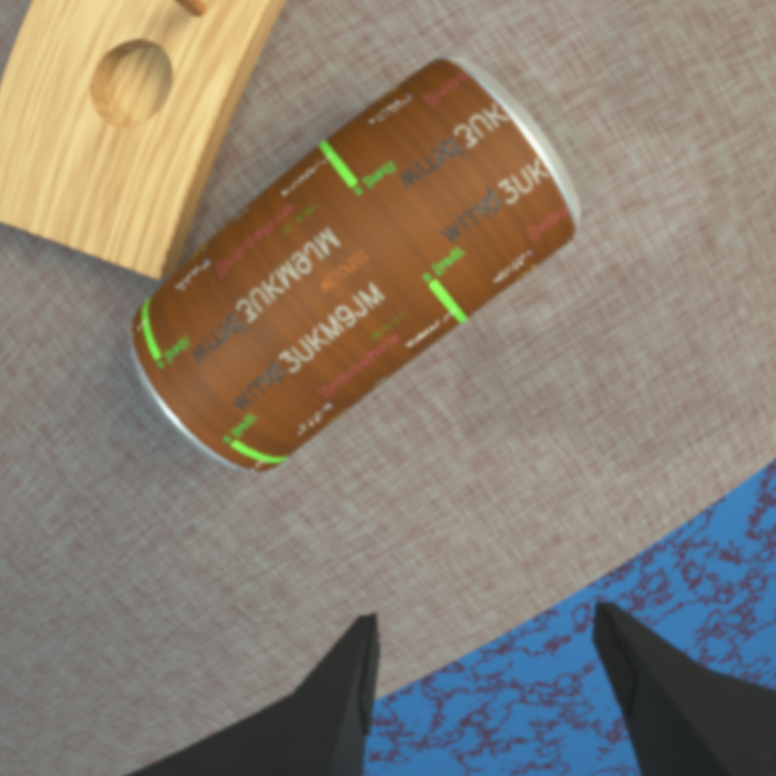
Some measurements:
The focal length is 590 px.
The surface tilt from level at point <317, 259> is 14 deg.
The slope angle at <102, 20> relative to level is 0 deg.
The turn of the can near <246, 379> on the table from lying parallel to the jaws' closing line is 35 deg.
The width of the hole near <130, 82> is 0.030 m.
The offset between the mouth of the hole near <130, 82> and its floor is 0.013 m.
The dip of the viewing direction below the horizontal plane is 71 deg.
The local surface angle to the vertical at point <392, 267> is 82 deg.
